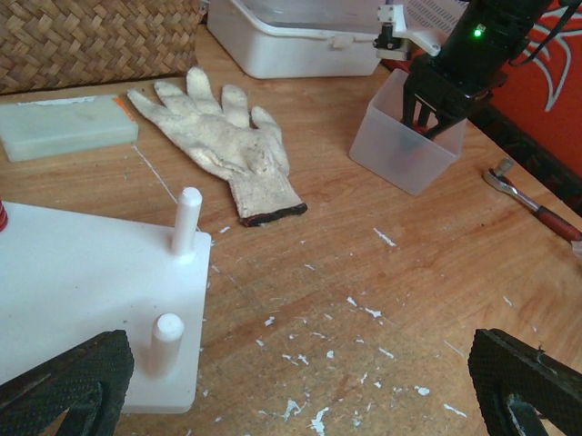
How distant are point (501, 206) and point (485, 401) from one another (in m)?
0.451

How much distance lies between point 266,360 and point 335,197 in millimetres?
185

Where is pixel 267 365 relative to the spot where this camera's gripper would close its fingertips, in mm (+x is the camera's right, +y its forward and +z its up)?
(-20, 138, -61)

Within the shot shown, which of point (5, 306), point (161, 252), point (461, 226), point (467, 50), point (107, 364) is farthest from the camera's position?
point (461, 226)

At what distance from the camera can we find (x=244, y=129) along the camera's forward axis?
1.150 ft

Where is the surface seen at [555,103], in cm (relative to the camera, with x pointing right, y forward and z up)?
(44.2, 60.0, 20.4)

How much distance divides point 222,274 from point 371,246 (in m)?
0.147

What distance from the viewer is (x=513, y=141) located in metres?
0.630

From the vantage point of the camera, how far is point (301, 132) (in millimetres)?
421

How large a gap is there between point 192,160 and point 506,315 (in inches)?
13.18

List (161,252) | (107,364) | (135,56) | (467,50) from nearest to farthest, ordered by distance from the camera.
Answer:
(107,364) < (161,252) < (467,50) < (135,56)

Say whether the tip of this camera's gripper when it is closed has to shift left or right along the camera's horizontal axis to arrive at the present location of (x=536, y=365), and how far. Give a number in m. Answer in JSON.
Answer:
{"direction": "right", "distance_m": 0.046}

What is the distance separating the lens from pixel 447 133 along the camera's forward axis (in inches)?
17.56

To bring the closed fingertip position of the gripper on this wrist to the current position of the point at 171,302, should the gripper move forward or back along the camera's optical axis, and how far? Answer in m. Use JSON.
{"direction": "forward", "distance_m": 0.127}

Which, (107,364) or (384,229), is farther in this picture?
(384,229)

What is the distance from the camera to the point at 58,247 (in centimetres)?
22.0

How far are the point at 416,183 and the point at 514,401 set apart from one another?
34.4 cm

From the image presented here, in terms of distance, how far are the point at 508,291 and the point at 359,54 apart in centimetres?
38.5

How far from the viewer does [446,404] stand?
0.846ft

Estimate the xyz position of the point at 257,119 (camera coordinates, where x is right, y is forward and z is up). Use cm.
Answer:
(-4.3, 39.2, 11.4)

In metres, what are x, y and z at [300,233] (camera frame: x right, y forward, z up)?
(0.003, 0.318, -0.010)

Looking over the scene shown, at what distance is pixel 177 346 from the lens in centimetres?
16.7

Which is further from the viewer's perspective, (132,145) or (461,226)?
(461,226)

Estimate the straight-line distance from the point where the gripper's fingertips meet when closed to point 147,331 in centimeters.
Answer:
14.6

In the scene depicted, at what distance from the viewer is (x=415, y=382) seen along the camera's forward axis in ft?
0.856

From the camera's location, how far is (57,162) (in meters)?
0.278

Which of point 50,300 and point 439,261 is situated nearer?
point 50,300
